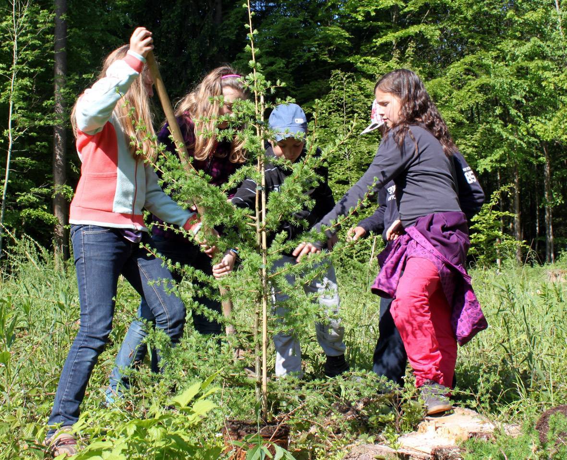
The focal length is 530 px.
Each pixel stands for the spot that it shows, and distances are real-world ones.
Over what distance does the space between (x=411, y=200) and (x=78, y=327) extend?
8.65 ft

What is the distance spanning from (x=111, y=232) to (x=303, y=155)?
55.1 inches

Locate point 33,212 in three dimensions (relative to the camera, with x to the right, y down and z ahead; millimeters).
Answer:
(-5694, -389, 12086)

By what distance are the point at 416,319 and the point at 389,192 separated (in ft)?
2.83

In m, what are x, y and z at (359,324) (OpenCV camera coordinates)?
(0.65, 0.80, 4.48)

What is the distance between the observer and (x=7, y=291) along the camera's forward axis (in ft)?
15.1

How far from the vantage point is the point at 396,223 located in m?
2.90

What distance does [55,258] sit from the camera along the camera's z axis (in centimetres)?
729

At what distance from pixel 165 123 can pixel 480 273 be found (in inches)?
197

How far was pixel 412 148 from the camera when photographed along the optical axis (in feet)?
9.04

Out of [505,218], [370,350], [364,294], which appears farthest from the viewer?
[505,218]

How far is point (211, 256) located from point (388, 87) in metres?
1.39

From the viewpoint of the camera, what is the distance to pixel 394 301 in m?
2.63

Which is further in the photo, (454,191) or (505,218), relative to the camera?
(505,218)

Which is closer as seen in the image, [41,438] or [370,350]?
[41,438]

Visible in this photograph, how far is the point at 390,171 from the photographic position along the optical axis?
2.73 m

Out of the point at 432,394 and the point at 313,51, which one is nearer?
the point at 432,394

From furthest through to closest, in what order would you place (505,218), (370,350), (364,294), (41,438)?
(505,218) > (364,294) > (370,350) > (41,438)

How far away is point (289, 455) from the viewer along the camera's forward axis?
1.68 m

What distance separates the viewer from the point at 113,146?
2.56 metres

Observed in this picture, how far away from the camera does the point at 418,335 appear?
2564 millimetres

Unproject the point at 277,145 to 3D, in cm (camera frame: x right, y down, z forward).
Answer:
(-3, -45, 282)

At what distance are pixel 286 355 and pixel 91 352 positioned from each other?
1105mm
